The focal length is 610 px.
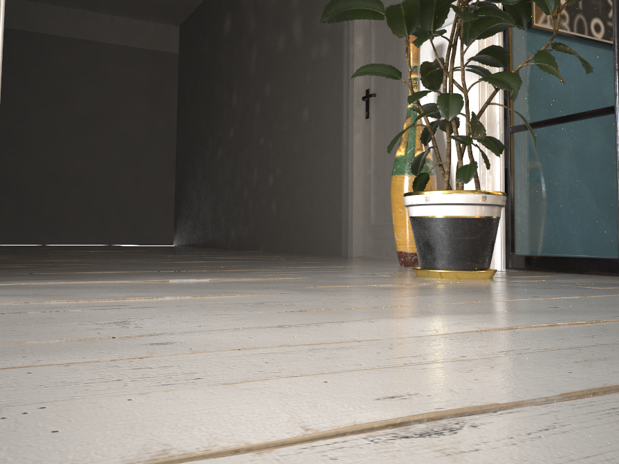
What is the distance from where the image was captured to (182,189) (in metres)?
7.85

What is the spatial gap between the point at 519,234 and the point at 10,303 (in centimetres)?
218

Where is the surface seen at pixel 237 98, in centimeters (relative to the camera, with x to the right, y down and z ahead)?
(-74, -136, 618)

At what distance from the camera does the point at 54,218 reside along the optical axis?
7526mm

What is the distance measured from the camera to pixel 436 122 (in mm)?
2283

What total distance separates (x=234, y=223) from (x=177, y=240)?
2.10 m

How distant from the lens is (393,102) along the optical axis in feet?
13.1

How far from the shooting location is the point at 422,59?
312 cm

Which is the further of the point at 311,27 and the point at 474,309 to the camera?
the point at 311,27

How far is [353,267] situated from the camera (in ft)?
9.25

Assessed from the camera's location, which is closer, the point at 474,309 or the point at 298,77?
the point at 474,309

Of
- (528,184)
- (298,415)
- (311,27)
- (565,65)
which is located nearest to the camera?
(298,415)

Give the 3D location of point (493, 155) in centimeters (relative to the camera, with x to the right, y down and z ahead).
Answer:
(84, -35, 280)

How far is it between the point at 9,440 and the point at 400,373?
0.34m

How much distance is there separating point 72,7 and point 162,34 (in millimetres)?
1176

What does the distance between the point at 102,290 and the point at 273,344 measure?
0.82 m

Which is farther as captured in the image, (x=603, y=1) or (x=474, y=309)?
(x=603, y=1)

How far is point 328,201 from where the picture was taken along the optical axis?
14.7ft

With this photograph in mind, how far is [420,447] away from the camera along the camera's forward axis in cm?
40

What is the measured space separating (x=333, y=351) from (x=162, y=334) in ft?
0.83

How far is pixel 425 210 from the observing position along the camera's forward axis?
2.09 meters

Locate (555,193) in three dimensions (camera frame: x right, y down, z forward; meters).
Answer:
(1.03, -0.16, 2.58)

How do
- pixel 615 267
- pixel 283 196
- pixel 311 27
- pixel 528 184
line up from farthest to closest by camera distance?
pixel 283 196 → pixel 311 27 → pixel 528 184 → pixel 615 267
